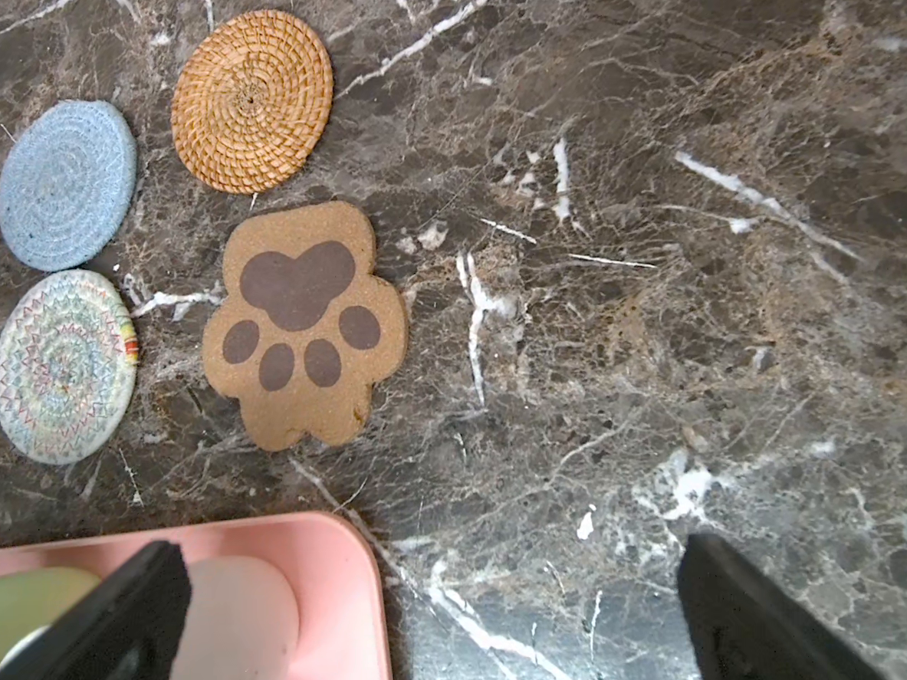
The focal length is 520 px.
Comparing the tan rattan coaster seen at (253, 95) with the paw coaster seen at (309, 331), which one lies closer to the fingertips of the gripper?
the paw coaster
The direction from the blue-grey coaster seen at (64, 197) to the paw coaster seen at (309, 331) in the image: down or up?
down
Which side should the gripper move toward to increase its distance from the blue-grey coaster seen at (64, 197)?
right
